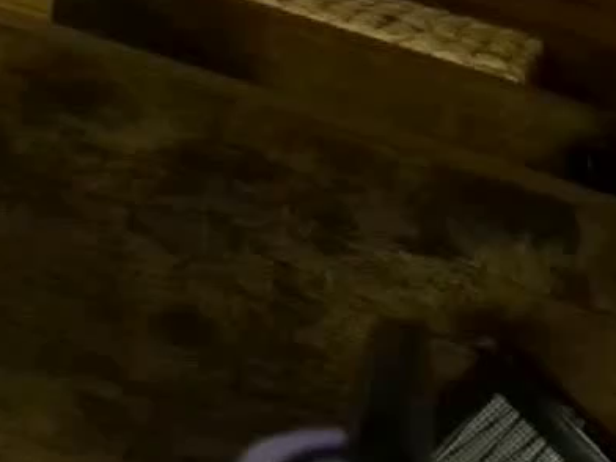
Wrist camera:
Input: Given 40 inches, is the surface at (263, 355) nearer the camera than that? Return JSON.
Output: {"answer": true}
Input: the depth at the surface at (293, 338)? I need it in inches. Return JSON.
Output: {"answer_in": 24.2}
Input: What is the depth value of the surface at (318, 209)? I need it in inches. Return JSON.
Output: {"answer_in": 23.2}
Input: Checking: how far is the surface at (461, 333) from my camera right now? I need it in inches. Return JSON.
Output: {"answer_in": 23.0}
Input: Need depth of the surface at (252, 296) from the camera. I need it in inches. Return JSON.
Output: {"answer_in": 24.2}
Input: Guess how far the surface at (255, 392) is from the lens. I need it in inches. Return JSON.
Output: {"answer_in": 24.8}
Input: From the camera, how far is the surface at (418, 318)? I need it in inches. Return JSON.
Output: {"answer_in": 23.2}
